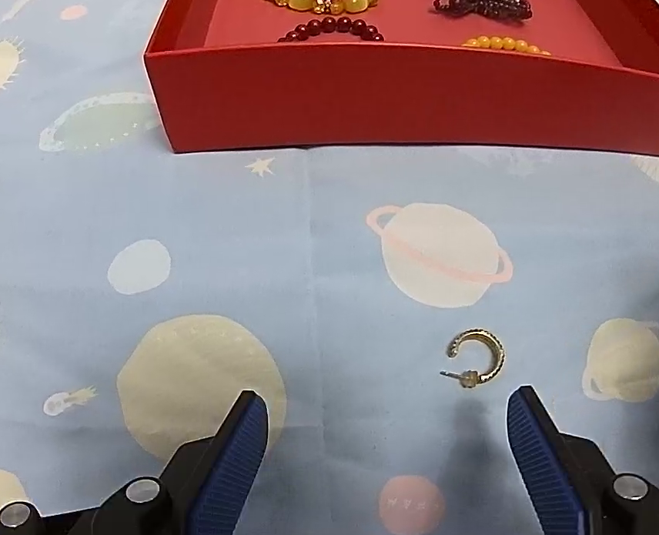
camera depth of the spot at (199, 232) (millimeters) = 164
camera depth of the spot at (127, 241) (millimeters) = 163
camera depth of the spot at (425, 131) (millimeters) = 176
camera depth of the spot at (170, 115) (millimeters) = 161
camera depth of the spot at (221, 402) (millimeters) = 136
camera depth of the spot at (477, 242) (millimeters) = 163
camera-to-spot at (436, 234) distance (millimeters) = 165
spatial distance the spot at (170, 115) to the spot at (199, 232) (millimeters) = 45
